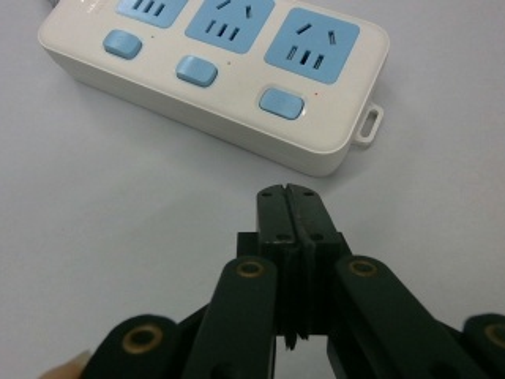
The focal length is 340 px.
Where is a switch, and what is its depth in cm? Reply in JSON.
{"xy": [281, 101], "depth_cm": 14.5}
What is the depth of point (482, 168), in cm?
15.9
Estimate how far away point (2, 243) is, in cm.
17.0
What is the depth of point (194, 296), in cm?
15.3
